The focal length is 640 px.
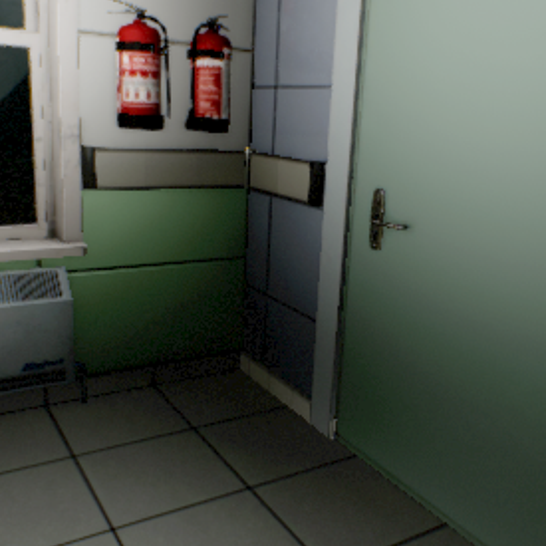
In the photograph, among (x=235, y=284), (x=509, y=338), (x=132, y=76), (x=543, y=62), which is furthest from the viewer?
(x=235, y=284)

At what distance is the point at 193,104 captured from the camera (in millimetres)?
2730

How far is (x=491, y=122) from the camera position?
6.03ft

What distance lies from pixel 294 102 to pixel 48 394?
5.55ft

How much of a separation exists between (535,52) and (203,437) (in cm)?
190

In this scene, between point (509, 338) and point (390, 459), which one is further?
point (390, 459)

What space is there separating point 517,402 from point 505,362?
0.12 metres

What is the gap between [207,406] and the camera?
9.68ft

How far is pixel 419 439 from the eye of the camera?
222 cm

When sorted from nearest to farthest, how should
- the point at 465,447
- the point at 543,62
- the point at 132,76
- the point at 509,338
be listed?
1. the point at 543,62
2. the point at 509,338
3. the point at 465,447
4. the point at 132,76

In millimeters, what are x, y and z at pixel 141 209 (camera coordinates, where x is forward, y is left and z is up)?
(2917, 591, 289)

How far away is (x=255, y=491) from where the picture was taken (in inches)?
90.9

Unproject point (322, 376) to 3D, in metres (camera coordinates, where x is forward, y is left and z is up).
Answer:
(2.70, -0.22, -0.44)

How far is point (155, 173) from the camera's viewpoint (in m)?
2.85

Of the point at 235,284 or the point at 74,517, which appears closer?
the point at 74,517

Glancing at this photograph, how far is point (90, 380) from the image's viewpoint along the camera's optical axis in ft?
9.73

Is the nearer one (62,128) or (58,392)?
(62,128)

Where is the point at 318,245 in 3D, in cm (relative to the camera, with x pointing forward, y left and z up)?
(269, -20, 12)

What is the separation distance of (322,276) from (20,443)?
1379 mm

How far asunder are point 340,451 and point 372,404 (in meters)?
0.29

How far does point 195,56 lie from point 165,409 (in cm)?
155

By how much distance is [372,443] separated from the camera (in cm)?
246

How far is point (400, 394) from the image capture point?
229 cm
